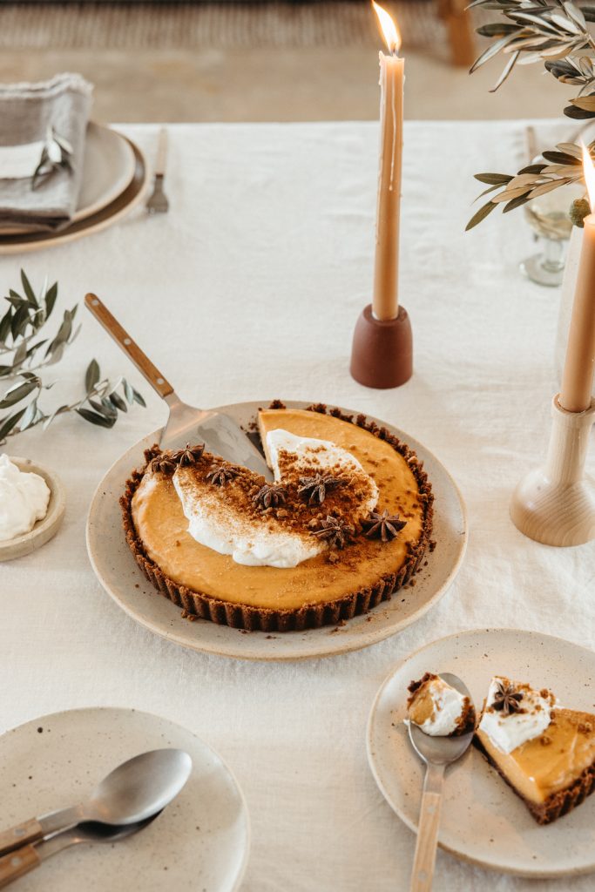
### From where the camera sits, does the fork lie nearer than the ceramic serving plate at x=268, y=644?
[1] Yes [2] No
2

### From where the camera sits, does point x=54, y=253 lie nearer than the terracotta candle holder at x=382, y=349?
[1] No [2] Yes
1

### From where the camera sits, does the pie server lie nearer than the clear glass cup?
[1] Yes [2] No
1

### From where the camera sits, does point x=250, y=348 lie nearer than the pumpkin tart at x=284, y=522?
[1] Yes [2] No
2

### Is the separation between point x=436, y=503 and the camera under 0.54 m?
[1] Yes [2] No
2

### Distance, the ceramic serving plate at x=268, y=644 to the fork at x=159, y=176?
[1] 0.38 m [2] 0.72 m
2

### Range to point x=125, y=473?
[1] 1.19 m [2] 1.93 m
1

